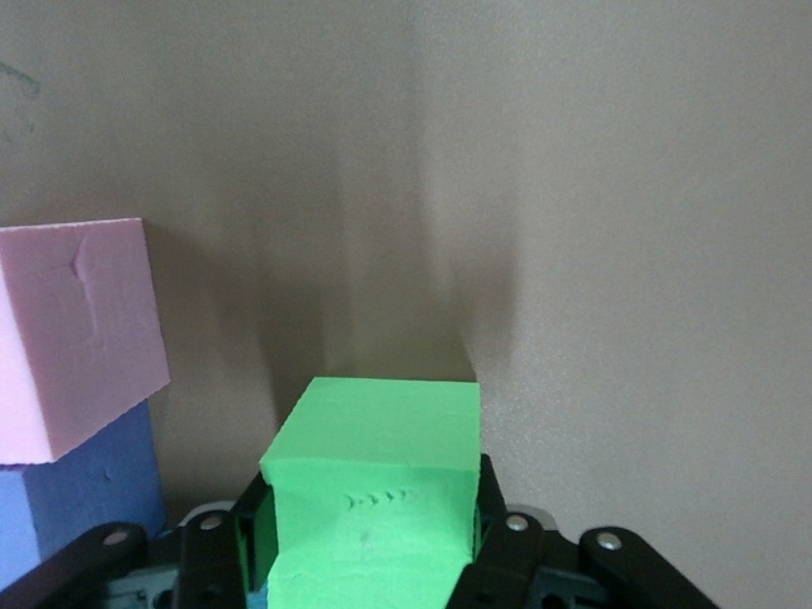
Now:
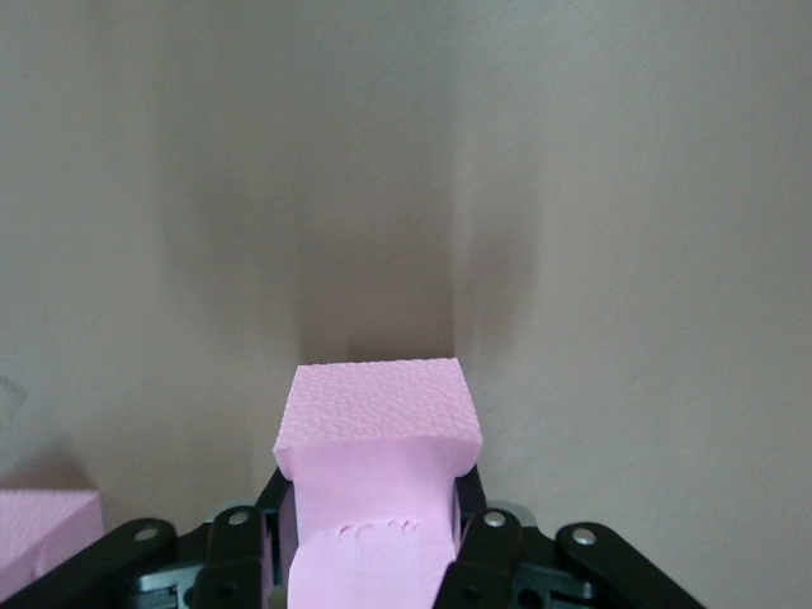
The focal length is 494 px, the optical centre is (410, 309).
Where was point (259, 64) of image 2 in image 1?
out of view
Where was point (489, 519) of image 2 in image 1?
on the gripper
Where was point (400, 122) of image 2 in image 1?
out of view
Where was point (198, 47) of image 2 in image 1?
out of view
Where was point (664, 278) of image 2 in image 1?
out of view
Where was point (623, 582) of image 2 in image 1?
on the gripper
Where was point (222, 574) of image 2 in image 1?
on the gripper
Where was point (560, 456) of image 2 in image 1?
[730, 114]
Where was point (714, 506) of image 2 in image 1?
out of view
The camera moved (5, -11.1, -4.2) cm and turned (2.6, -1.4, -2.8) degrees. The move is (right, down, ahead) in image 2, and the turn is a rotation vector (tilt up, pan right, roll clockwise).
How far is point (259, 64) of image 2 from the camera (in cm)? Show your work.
In image 1: out of view, so can't triangulate
Depth by eye ≈ 18.0 cm
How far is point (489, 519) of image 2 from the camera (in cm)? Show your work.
In image 1: it moves with the camera, so can't triangulate
Depth by eye ≈ 11.6 cm
